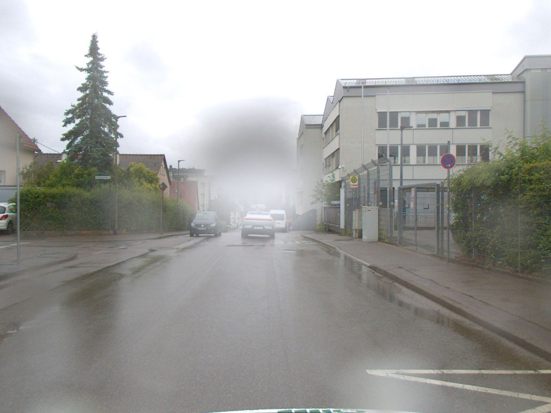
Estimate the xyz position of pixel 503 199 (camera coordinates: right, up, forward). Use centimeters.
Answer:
(499, 15, 1200)

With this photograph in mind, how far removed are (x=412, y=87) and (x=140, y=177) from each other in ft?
89.5

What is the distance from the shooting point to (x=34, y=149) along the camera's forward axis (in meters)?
40.3

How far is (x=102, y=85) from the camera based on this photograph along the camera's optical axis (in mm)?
33201

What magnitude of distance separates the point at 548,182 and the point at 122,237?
23.2 meters

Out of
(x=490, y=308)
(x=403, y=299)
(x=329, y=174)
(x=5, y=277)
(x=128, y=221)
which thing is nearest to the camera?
(x=490, y=308)

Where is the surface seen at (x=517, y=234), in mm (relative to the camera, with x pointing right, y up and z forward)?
(5128, -562, 11616)

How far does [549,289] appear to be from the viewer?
9401 millimetres

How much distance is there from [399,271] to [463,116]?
50094 mm

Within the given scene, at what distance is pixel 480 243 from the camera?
44.5 feet

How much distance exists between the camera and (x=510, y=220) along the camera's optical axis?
11.9 metres

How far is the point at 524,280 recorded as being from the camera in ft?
34.9

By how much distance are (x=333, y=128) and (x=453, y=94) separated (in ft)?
53.2

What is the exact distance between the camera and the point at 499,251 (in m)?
12.5

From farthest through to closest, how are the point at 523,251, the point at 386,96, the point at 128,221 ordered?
the point at 386,96 > the point at 128,221 > the point at 523,251

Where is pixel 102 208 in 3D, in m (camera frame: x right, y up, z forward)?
(-9.19, -0.11, 29.87)

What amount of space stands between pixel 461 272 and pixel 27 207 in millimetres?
22645

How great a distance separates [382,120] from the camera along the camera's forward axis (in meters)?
60.4

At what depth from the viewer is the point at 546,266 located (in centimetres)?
1051

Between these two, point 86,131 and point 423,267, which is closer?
point 423,267

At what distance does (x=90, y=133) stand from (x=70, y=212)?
6195 mm

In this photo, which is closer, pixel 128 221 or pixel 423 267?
pixel 423 267

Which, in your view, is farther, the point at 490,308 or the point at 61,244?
the point at 61,244
